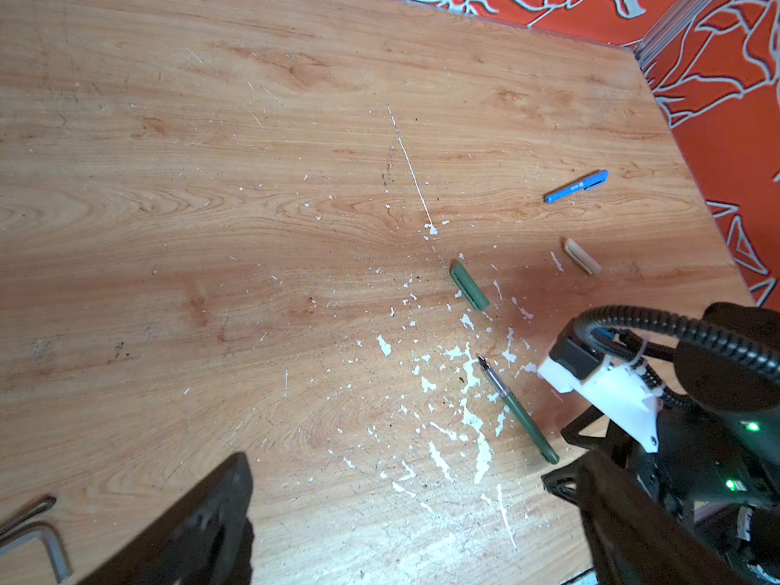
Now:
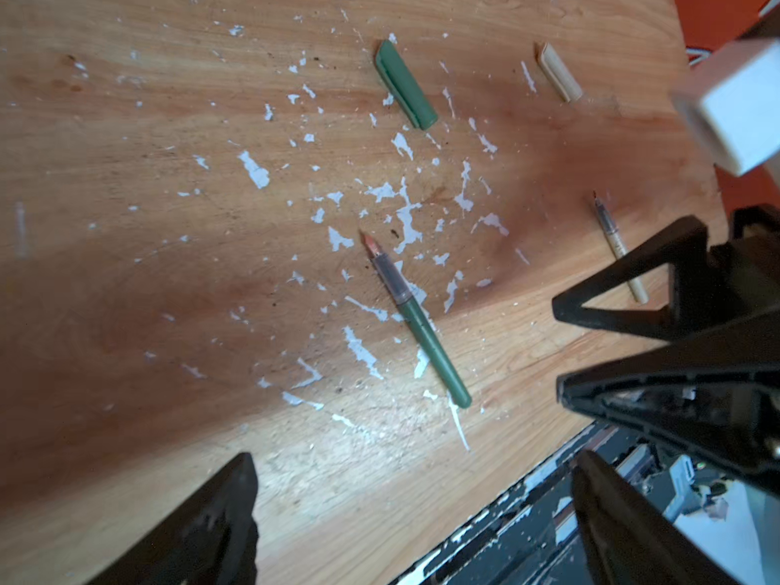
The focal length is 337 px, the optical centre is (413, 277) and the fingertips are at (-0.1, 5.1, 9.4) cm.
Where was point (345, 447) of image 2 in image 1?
[428, 527]
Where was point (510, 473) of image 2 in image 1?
[552, 576]
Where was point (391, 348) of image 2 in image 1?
[459, 459]
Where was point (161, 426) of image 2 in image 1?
[332, 494]
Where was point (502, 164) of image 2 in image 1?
[538, 326]
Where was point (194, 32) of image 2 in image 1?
[359, 275]
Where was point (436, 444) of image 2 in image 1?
[490, 538]
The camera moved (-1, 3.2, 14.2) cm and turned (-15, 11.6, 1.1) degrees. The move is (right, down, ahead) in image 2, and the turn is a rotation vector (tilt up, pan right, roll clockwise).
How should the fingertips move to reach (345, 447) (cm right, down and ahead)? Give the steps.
Match in image 1: (428, 527)
Lens distortion: small, but non-square pixels can throw off triangulation
Depth ~ 19.0 cm
Right of the camera ~ -3.9 cm
Down from the camera ~ 9.0 cm
Offset = (right, down, depth) - fingertips = (-3.9, 9.0, 19.0) - (-0.1, 5.1, 9.4) = (-3.8, 3.9, 9.6) cm
Is that point where the fingertips would close? no
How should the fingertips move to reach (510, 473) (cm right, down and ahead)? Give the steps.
Match in image 1: (552, 576)
Lens distortion: small
Without the rotation = (552, 576) rotated by (15, -11.6, -1.1) degrees = (466, 433)
Disparity in x = 466 - 510 = -44 px
Pixels from centre = 466 - 413 = 53 px
Depth = (focal length * move right - pixels from centre * move ahead) / disparity = (337 * (-1) - 53 * 14.2) / (-44) = (-337 - 752.6) / (-44) = -1089.6 / (-44) = 24.8 cm
Right of the camera ~ 7.1 cm
Down from the camera ~ 13.6 cm
Offset = (right, down, depth) - fingertips = (7.1, 13.6, 24.8) - (-0.1, 5.1, 9.4) = (7.2, 8.5, 15.4) cm
Is that point where the fingertips would close? no
